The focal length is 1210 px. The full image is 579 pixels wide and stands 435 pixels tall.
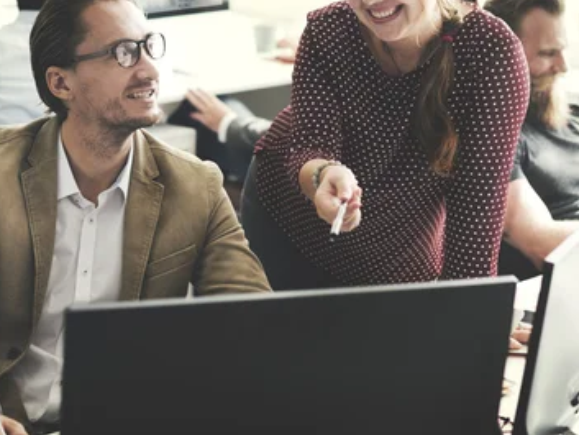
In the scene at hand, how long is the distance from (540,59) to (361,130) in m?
0.71

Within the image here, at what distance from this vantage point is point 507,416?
1.84 metres

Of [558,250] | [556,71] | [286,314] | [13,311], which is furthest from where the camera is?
[556,71]

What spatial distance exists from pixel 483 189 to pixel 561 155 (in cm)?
93

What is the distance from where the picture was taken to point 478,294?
4.02ft

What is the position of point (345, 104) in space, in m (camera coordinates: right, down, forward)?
(0.10, -0.20, 2.15)

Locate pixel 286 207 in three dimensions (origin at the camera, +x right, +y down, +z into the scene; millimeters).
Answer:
(-6, -19, 2293)

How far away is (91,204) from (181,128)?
219 cm

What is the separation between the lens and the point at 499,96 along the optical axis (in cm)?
202

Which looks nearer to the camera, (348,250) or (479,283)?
(479,283)

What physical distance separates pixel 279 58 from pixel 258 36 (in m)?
0.20

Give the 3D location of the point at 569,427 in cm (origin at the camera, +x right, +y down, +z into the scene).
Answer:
(41, 30, 175)

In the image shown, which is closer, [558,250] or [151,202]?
[558,250]

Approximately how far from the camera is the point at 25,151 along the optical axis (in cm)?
188

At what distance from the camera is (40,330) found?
190cm

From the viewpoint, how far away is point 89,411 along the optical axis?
1113 mm

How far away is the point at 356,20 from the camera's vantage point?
7.04 ft

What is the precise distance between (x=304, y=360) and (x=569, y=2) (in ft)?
12.1

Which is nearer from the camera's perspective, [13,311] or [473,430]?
[473,430]

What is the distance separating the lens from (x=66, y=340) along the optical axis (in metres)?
1.08

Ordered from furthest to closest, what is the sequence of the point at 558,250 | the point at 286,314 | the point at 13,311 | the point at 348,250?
the point at 348,250 > the point at 13,311 > the point at 558,250 > the point at 286,314

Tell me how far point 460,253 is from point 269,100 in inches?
107

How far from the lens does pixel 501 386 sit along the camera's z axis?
1284mm
